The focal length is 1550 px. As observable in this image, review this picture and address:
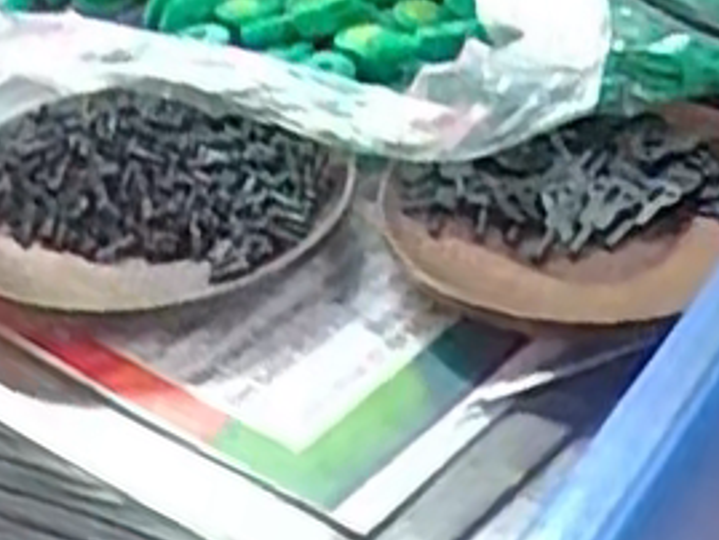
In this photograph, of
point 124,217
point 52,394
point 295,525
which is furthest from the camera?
point 124,217

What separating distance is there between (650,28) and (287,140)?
0.392 ft

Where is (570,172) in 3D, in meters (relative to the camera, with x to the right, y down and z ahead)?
(0.063, -0.029, 0.460)

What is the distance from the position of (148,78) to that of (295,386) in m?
0.132

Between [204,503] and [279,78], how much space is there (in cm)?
14.9

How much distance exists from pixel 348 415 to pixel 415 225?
7.4 cm

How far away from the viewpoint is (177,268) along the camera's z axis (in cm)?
44.3

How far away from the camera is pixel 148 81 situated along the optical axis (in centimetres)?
49.0

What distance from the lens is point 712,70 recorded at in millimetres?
491

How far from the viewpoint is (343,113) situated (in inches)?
18.48

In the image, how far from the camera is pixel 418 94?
0.465 metres

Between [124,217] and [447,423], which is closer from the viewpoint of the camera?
[447,423]

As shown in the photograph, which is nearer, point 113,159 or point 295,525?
point 295,525

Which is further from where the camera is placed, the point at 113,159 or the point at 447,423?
the point at 113,159

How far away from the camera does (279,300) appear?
0.431 meters

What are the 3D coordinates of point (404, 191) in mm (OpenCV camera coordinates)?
(14, -24, 467)

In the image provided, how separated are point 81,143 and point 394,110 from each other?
9.6 centimetres

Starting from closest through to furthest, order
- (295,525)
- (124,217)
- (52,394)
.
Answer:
(295,525)
(52,394)
(124,217)

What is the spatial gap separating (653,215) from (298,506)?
0.143 meters

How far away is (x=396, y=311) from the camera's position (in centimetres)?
42.9

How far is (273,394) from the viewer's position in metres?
0.407

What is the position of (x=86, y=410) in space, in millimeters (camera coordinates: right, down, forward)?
(-70, 36, 408)

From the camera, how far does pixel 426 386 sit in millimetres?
403
